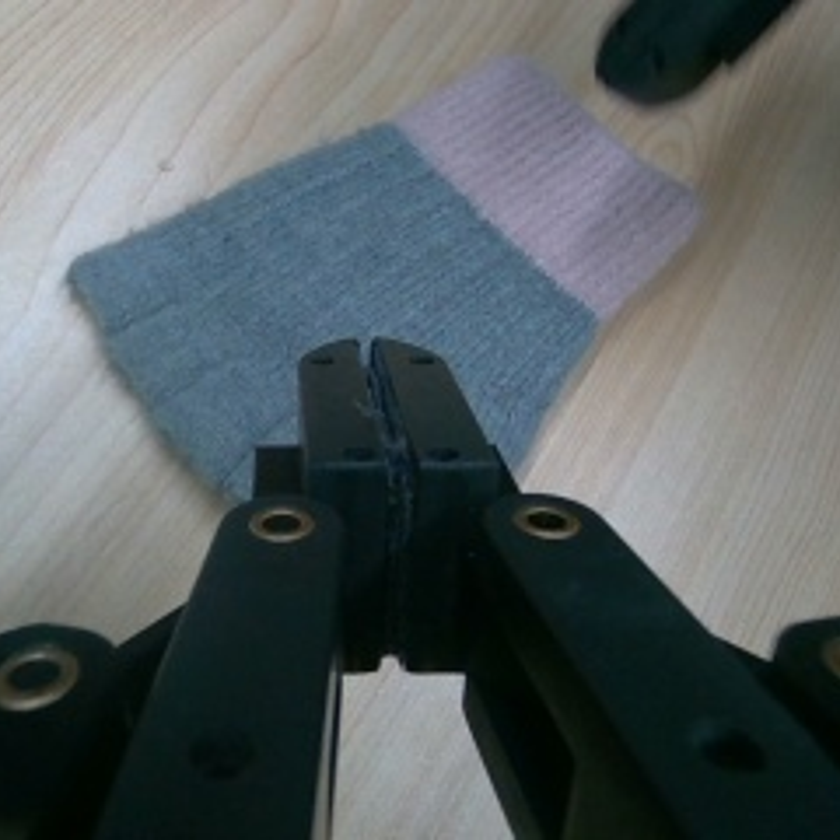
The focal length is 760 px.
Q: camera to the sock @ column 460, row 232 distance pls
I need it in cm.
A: 22.0 cm
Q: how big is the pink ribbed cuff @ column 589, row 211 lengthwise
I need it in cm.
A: 8.5 cm
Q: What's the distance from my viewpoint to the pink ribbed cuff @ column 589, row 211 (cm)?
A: 23.2 cm
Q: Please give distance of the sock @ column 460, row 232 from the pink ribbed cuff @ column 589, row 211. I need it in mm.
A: 44 mm
